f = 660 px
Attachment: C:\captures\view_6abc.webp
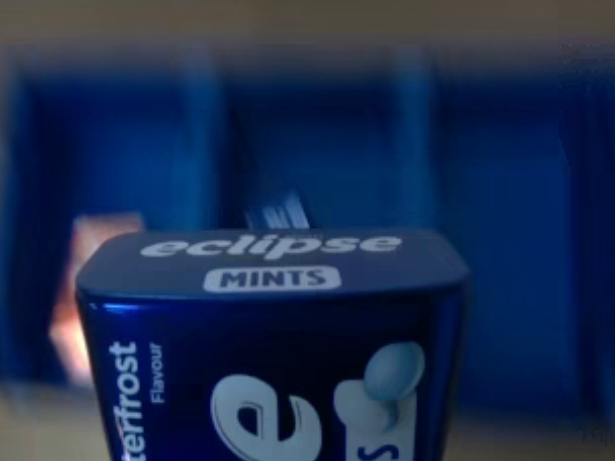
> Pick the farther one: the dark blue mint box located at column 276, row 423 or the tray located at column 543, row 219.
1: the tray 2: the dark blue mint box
1: the tray
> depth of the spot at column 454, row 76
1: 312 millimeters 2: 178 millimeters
1: 312 millimeters
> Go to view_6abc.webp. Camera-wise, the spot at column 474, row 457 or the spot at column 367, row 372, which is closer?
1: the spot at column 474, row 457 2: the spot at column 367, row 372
2: the spot at column 367, row 372
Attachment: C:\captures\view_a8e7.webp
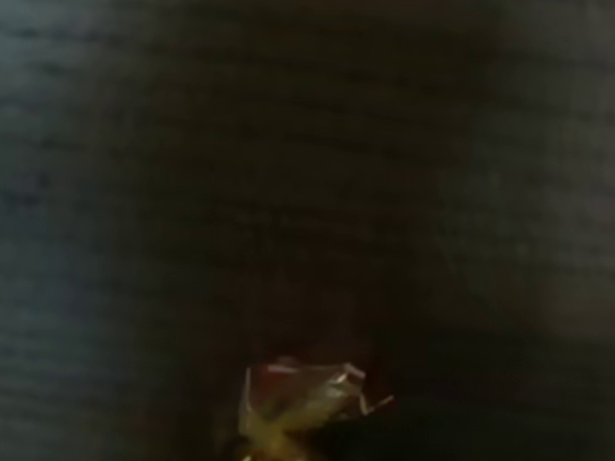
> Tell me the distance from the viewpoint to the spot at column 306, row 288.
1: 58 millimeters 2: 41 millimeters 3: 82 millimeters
3: 82 millimeters
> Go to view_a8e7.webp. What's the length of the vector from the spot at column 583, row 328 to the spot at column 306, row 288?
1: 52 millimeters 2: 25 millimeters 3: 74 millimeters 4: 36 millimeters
4: 36 millimeters
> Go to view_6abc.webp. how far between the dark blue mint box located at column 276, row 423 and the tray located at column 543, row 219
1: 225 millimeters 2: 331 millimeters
2: 331 millimeters
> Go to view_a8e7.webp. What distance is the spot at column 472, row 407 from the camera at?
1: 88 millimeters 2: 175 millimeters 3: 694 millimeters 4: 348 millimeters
1: 88 millimeters
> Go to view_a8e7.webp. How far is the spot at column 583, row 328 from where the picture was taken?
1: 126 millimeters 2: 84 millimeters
2: 84 millimeters
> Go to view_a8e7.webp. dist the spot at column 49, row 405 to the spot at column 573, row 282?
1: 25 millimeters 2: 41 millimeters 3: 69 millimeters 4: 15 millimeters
3: 69 millimeters
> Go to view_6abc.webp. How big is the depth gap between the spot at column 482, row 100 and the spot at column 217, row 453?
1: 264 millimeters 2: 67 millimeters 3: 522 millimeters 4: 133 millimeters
1: 264 millimeters
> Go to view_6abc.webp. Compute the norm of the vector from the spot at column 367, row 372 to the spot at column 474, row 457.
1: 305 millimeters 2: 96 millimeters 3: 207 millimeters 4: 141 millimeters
1: 305 millimeters
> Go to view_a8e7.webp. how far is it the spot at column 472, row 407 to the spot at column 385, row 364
14 millimeters.
